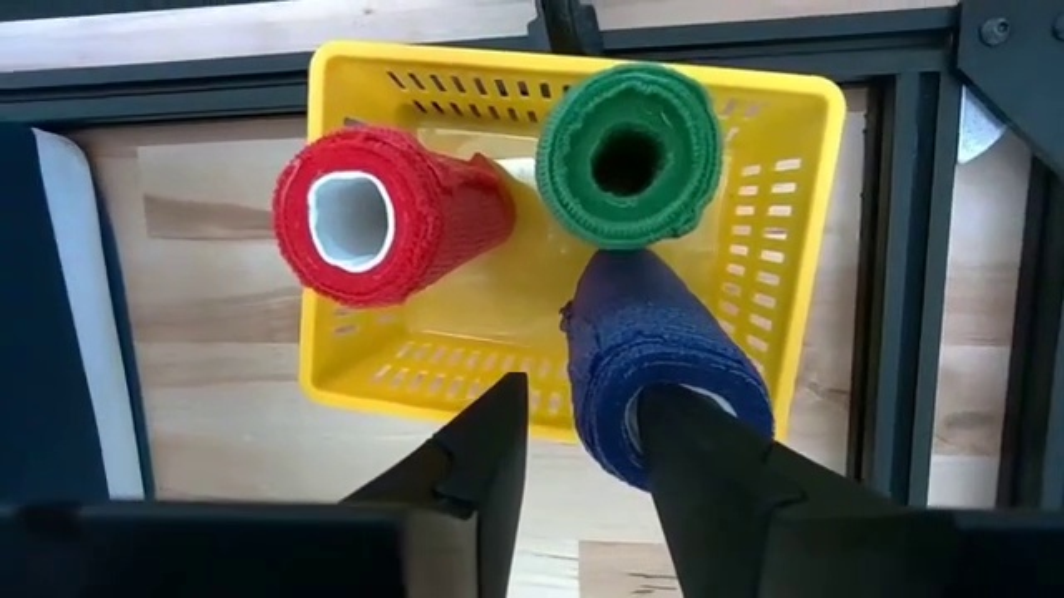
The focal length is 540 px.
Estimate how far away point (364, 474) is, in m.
0.240
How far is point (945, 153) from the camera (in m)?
0.179
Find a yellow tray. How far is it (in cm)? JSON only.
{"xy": [408, 359], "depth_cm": 20.4}
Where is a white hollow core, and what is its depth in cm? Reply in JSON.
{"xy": [353, 210], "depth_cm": 12.1}
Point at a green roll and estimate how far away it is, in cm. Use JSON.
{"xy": [640, 200], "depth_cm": 11.5}
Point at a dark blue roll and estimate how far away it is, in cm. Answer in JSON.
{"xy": [644, 333], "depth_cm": 10.4}
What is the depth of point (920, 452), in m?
0.194
